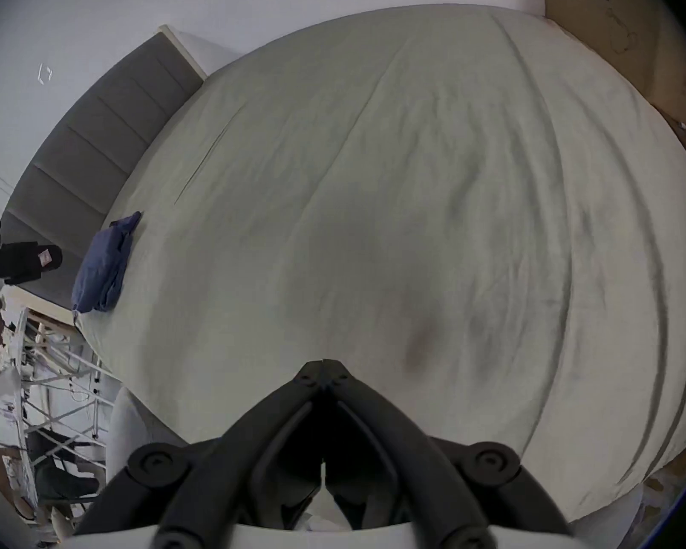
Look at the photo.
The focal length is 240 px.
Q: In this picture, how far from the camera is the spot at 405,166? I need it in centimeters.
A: Close to 20.2 centimeters.
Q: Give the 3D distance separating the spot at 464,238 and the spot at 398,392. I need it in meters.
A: Just about 0.116 meters.
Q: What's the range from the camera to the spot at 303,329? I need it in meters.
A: The camera is 0.179 meters from the spot at 303,329.
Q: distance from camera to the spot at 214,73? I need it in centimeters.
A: About 71.6 centimeters.
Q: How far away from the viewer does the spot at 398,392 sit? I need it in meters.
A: Around 0.143 meters.
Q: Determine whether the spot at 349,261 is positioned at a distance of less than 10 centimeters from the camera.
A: nope
